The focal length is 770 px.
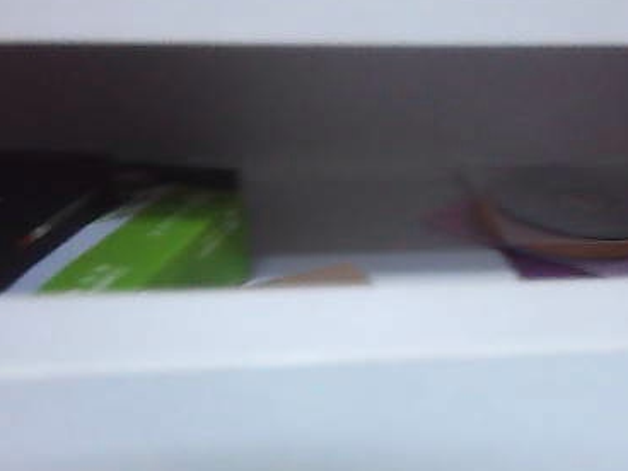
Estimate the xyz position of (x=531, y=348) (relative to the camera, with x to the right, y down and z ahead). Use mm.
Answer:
(28, 15, 97)

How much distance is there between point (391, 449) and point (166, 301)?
0.037m

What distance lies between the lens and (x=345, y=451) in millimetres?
100

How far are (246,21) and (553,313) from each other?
0.552ft

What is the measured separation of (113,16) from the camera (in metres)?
0.245

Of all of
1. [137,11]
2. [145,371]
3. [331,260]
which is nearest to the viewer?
[145,371]

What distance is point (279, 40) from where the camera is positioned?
248mm

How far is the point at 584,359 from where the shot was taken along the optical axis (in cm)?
9.7

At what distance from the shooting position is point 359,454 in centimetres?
10.0

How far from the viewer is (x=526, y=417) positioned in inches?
3.90

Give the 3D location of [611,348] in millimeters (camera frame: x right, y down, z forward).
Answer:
(39, 15, 97)

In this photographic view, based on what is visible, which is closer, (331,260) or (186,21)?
(186,21)

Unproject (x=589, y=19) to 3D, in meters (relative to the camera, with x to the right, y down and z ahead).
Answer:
(0.089, -0.070, 0.248)

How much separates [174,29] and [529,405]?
0.184 metres

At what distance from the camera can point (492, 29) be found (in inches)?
9.76

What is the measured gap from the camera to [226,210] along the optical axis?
381mm

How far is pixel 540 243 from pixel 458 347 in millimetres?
331

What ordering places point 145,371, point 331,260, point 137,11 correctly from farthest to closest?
point 331,260 → point 137,11 → point 145,371

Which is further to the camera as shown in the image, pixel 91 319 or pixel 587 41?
pixel 587 41

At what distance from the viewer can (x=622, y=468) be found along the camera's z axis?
10.3cm

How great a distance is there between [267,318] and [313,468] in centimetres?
2.1

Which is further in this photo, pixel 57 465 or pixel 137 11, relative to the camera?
pixel 137 11
